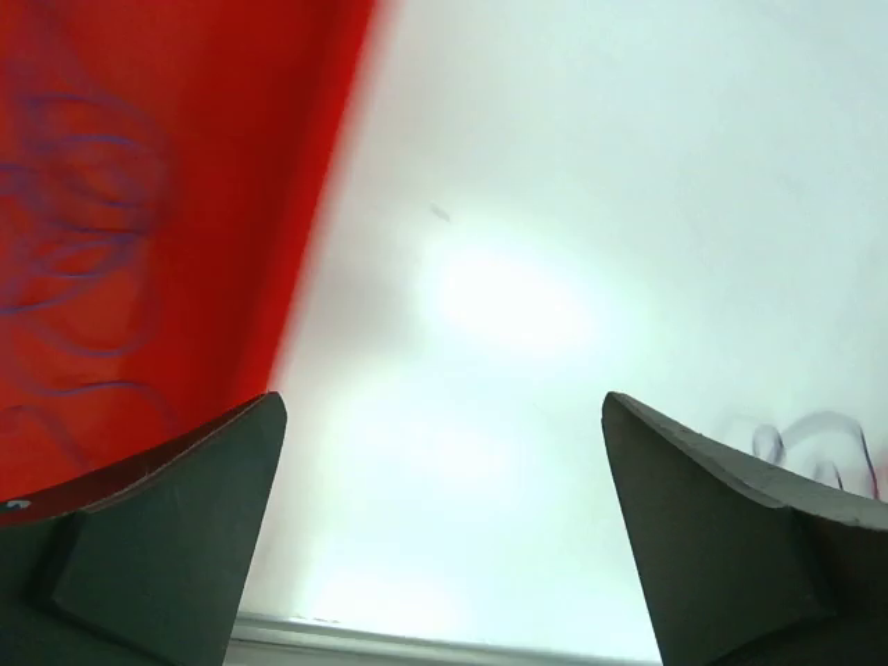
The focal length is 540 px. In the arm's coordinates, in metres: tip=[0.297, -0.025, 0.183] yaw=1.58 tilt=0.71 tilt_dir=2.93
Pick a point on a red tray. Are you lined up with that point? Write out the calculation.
Red tray: at (168, 128)
Going straight down, the gripper lands at: (373, 320)
Gap right in the picture ≈ -0.100 m
Gap up in the picture ≈ 0.104 m
Picture right, in the arm's axes = (cos(yaw), sin(yaw)) = (cos(1.58), sin(1.58)) = (-0.009, 1.000)
Picture up, in the arm's axes = (-sin(yaw), cos(yaw)) = (-1.000, -0.009)
Move = gap right × picture right + gap up × picture up = -0.100 × (-0.009, 1.000) + 0.104 × (-1.000, -0.009) = (-0.103, -0.101) m
Target = tip + move = (0.297, -0.025) + (-0.103, -0.101) = (0.194, -0.126) m
Length of the move = √((-0.103)² + (-0.101)²) = 0.144 m
Lined up (within 0.02 m)? 0.144 ≥ 0.02, so no
